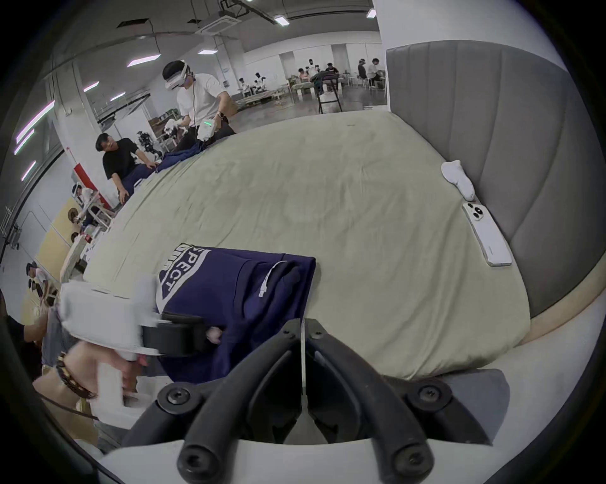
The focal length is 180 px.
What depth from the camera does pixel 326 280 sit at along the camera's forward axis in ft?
0.870

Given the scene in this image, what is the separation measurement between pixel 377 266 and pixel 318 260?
0.312ft

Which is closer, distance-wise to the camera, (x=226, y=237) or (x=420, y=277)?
(x=420, y=277)

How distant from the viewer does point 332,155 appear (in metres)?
0.492

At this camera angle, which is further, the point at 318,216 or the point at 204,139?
the point at 204,139

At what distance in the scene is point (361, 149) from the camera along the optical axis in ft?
1.603

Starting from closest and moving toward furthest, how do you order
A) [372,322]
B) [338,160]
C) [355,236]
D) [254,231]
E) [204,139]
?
1. [372,322]
2. [355,236]
3. [254,231]
4. [338,160]
5. [204,139]

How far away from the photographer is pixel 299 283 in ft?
0.838

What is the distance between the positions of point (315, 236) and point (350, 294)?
12.2cm

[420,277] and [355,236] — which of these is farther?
[355,236]

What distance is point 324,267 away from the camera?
279 millimetres

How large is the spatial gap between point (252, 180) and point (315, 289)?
381 millimetres

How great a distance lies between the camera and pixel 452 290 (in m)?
0.204

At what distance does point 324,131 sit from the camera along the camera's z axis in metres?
0.640

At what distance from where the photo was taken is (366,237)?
295mm

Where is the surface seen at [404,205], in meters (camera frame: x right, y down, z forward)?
(0.205, -0.075, 0.320)

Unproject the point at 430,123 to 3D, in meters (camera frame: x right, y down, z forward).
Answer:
(0.429, -0.402, 0.412)

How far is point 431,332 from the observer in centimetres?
18.1

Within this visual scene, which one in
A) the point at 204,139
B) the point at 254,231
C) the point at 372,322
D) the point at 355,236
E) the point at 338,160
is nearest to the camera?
the point at 372,322

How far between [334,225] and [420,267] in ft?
0.551

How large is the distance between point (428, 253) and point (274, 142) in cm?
68.5

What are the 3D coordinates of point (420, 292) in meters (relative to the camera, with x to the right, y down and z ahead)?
(0.169, 0.073, 0.218)

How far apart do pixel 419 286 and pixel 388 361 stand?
115 mm
